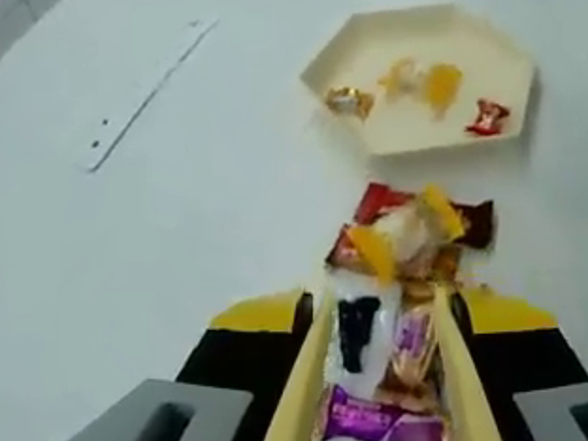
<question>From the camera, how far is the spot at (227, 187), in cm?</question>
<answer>34.3 cm.</answer>
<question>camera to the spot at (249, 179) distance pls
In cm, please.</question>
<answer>34.1 cm.</answer>
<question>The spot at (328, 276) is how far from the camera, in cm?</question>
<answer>28.0 cm.</answer>
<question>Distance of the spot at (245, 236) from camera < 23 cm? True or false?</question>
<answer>False.</answer>
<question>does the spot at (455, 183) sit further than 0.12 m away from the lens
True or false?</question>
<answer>True.</answer>
